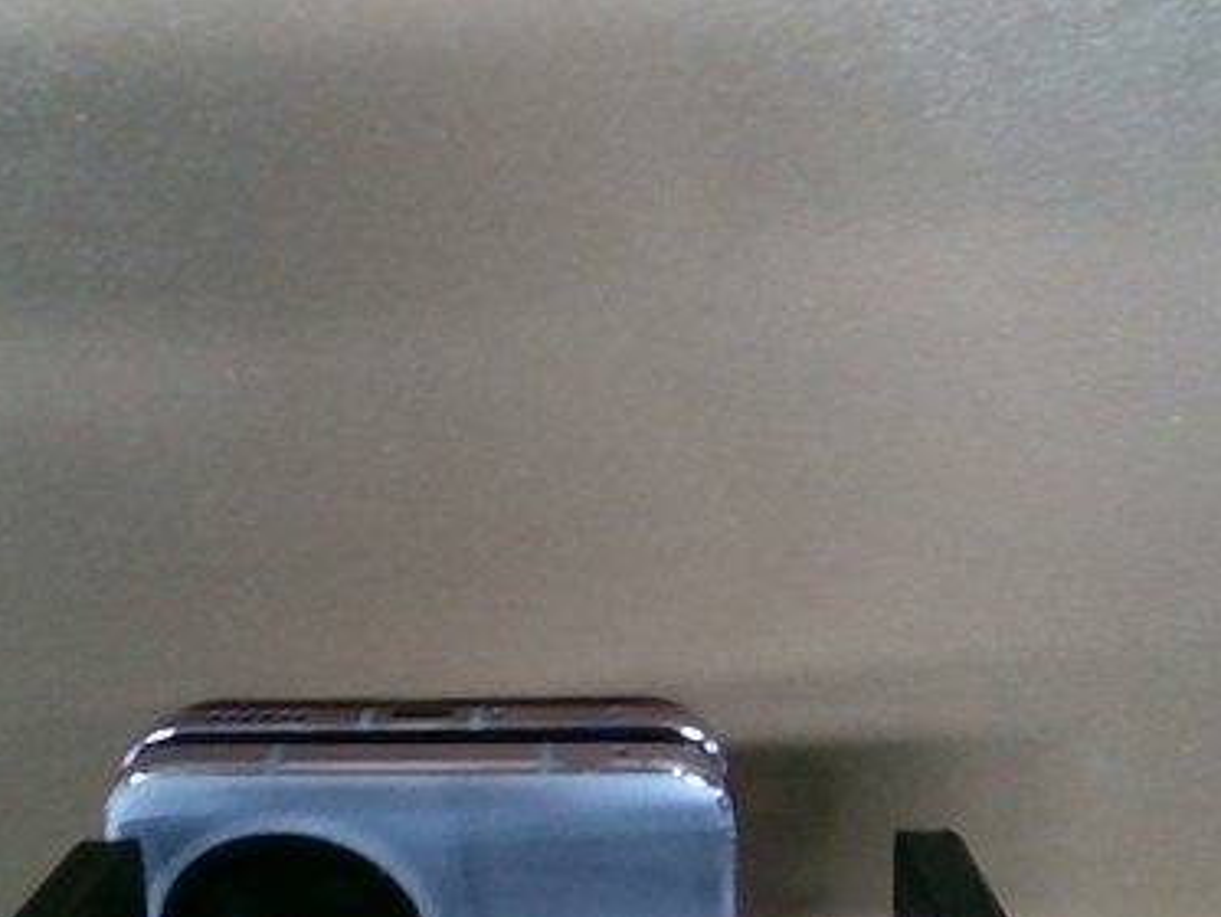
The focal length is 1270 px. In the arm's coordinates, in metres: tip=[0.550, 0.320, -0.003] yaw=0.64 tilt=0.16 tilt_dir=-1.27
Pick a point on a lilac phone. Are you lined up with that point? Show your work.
Lilac phone: at (535, 866)
Going straight down, the gripper lands at: (523, 856)
Error right in the image ≈ 0.003 m
Error up in the image ≈ 0.011 m
Image right, in the arm's axes = (cos(yaw), sin(yaw)) = (cos(0.64), sin(0.64)) = (0.802, 0.597)
Image up, in the arm's axes = (-sin(yaw), cos(yaw)) = (-0.597, 0.802)
Move = error right * image right + error up * image up = 0.003 * (0.802, 0.597) + 0.011 * (-0.597, 0.802) = (-0.004, 0.011) m
Target = tip + move = (0.550, 0.320) + (-0.004, 0.011) = (0.546, 0.331) m
Distance to move = sqrt((-0.004)^2 + 0.011^2) = 0.012 m
Lined up (within 0.02 m)? 0.012 < 0.02, so yes
